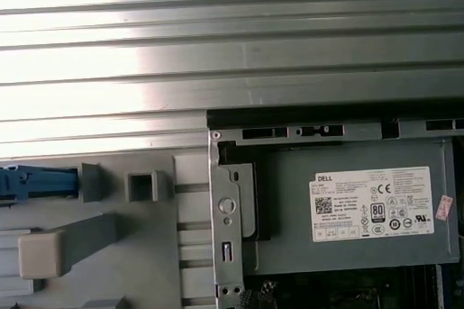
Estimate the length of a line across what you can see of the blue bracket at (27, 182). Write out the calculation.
True size ≈ 2.3 cm
Edge pixels: (27, 166), (27, 198)
Size in pixels = 198 - 166 = 32 px
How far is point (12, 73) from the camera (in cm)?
37.6
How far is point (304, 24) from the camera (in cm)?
38.4
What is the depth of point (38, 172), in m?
0.266
